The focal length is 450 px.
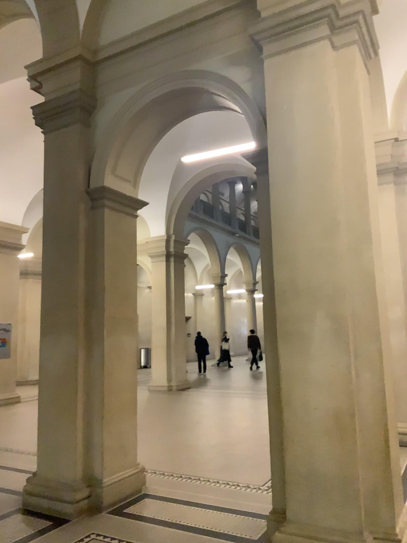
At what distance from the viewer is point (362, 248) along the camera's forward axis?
11.2 feet

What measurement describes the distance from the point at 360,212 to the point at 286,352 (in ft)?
4.03

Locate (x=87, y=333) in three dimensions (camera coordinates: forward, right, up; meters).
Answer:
(4.63, -1.18, -0.69)

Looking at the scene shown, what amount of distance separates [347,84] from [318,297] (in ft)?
5.67

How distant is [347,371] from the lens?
3.20m

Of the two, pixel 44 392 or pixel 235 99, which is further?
pixel 44 392

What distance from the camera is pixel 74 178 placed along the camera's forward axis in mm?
4852

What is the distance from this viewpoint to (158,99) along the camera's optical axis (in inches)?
182

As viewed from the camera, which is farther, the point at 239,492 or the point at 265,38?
the point at 239,492

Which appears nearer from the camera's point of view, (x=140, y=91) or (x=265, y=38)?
(x=265, y=38)

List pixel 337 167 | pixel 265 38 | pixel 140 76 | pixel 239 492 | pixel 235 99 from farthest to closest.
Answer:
pixel 140 76 → pixel 239 492 → pixel 235 99 → pixel 265 38 → pixel 337 167

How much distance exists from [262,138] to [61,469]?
361cm

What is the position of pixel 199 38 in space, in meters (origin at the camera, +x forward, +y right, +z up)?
(4.40, -0.03, 2.21)

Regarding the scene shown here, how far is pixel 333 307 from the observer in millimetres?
3289

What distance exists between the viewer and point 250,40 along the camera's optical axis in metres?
3.96

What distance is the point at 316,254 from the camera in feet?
11.2

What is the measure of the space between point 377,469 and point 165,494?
220 centimetres

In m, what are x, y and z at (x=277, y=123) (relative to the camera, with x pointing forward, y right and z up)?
(3.68, 0.61, 1.16)

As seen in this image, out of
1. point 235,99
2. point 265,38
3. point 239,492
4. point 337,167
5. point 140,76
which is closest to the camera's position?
point 337,167

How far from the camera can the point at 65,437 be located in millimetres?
4445

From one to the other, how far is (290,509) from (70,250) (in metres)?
3.18

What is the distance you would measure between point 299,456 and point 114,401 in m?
2.07

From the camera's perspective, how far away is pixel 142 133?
4.95 meters
